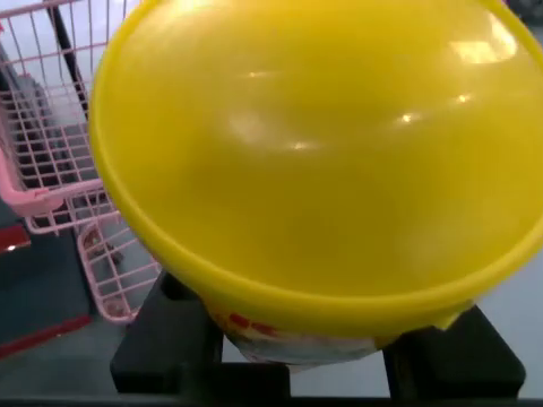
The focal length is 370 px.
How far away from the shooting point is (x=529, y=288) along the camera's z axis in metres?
1.21

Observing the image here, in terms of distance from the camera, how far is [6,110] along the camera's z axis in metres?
0.54

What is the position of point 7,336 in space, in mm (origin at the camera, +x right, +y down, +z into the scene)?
(-612, 308, 851)

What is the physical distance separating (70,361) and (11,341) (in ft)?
0.49

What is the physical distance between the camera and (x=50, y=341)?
37.05 inches

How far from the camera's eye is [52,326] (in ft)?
2.89

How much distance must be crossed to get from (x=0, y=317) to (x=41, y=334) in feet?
0.33

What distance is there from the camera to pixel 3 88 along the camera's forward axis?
0.55 metres

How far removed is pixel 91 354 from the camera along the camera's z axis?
957 millimetres

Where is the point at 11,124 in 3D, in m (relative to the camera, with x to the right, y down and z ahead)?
(-0.370, -0.112, 0.524)

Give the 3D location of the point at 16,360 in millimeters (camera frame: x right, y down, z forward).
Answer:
(-633, 389, 913)

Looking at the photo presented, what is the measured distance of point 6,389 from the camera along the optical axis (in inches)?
35.66

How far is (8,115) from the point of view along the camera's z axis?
20.85 inches

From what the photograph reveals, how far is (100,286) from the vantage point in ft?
3.08
